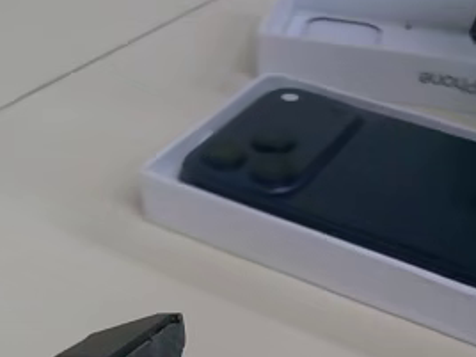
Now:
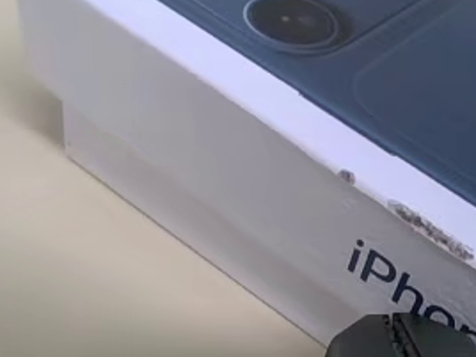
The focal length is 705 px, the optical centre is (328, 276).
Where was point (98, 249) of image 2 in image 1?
[188, 240]
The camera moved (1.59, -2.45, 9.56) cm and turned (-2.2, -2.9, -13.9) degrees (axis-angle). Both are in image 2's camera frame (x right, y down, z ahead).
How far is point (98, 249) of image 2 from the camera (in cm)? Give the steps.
Same point in image 1: (188, 240)
Lens distortion: small
Corrected for the turn = (188, 240) rotated by (2.2, 2.9, 13.9) degrees = (240, 185)
Disparity in x = 240 − 98 = 142 px
Pixels from centre = 240 − 328 = -88 px
Depth = (focal length × move right − pixels from centre × move ahead) ÷ disparity = (705 × 1.59 − (-88) × 9.56) ÷ 142 = (1120.95 − (-841.28)) ÷ 142 = 1962.23 ÷ 142 = 13.8 cm
